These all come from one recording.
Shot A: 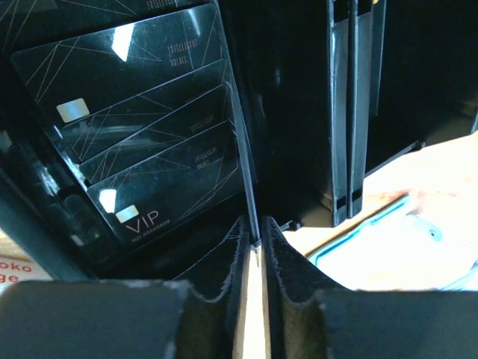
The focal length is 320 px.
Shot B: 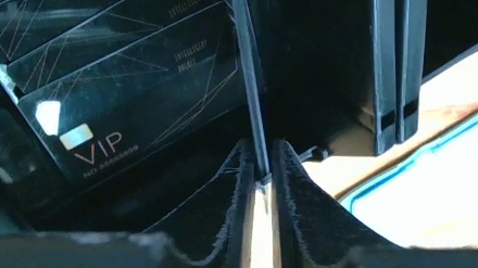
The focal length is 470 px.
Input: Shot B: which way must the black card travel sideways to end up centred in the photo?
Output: right
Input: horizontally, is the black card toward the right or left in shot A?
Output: left
